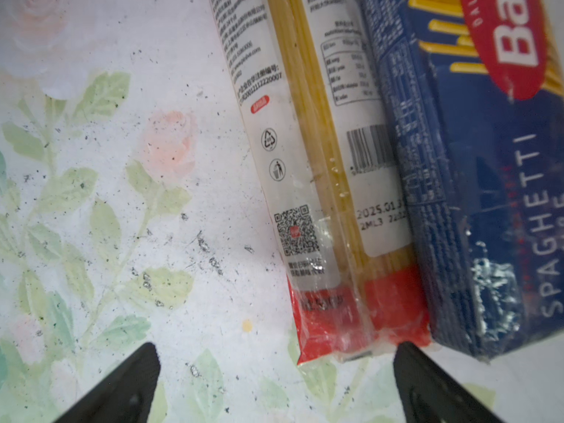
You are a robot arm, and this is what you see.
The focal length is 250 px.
Listing the red pack @ x=332, y=172 and the dark-blue pack @ x=497, y=194 by position from left to right, someone accidentally reversed the order. Which ended up first, the dark-blue pack @ x=497, y=194 or the red pack @ x=332, y=172?
(A) the dark-blue pack
(B) the red pack
(A)
A mislabeled point sits on the red pack @ x=332, y=172 although it was supposed to mark the dark-blue pack @ x=497, y=194. Is the mistake an offset to the right or left?
(A) left
(B) right
(A)
